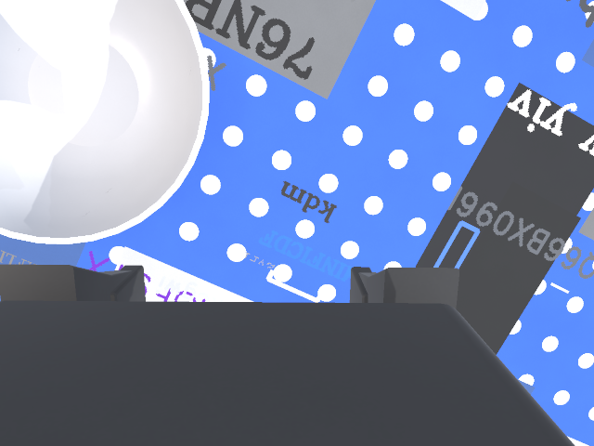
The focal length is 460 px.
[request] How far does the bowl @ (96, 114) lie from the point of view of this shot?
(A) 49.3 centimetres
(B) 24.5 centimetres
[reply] (B) 24.5 centimetres
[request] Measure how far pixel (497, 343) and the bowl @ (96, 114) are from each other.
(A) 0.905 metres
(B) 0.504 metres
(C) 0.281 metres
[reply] (C) 0.281 metres
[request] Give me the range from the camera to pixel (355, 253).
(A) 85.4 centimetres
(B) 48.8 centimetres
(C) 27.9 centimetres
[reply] (C) 27.9 centimetres
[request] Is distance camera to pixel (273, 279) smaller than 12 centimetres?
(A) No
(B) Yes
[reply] (A) No
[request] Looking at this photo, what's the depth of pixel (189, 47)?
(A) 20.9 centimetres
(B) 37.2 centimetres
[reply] (A) 20.9 centimetres
